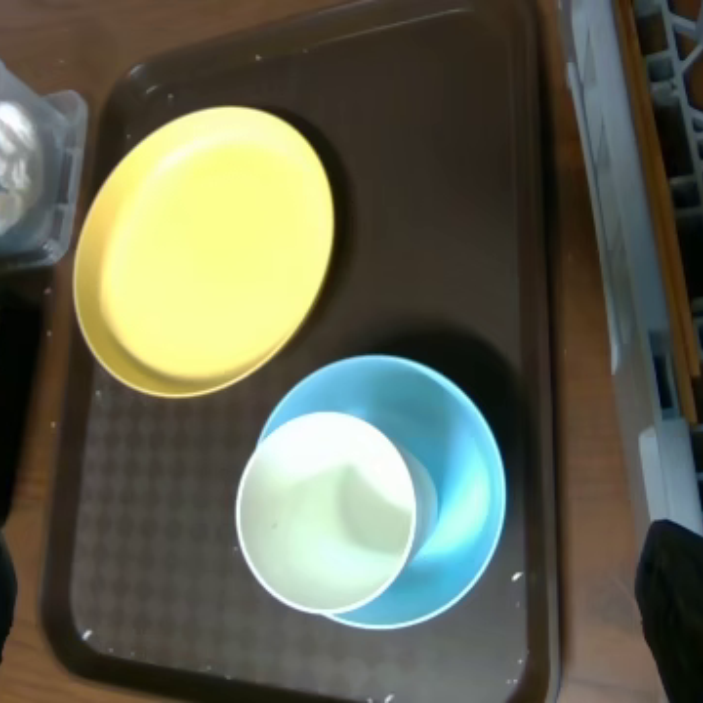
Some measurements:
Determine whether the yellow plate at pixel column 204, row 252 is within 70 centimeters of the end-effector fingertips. yep
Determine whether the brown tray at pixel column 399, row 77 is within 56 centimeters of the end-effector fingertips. yep
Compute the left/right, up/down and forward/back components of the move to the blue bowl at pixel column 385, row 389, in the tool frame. right 3.5 centimeters / down 7.8 centimeters / forward 20.7 centimeters
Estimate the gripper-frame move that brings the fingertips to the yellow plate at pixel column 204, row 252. left 7.1 centimeters / down 4.1 centimeters / forward 31.9 centimeters
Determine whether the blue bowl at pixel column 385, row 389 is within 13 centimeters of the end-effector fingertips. nope
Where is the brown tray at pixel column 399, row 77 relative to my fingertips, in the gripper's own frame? right 4.9 centimeters / up 6.2 centimeters / forward 33.6 centimeters
